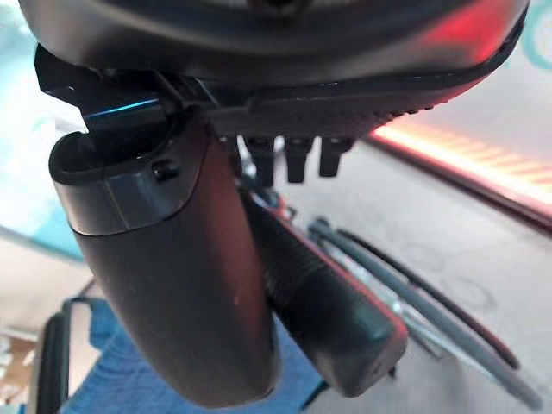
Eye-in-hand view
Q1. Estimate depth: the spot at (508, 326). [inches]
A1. The spot at (508, 326) sits about 23.4in away.

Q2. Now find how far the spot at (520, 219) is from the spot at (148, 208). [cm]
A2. Close to 91.4cm.

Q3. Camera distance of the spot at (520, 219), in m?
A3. Close to 0.678m.

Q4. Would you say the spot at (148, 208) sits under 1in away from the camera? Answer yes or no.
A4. No.

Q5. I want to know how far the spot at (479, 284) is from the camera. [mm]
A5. 668mm or so.

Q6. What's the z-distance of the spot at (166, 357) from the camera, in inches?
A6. 2.8in.

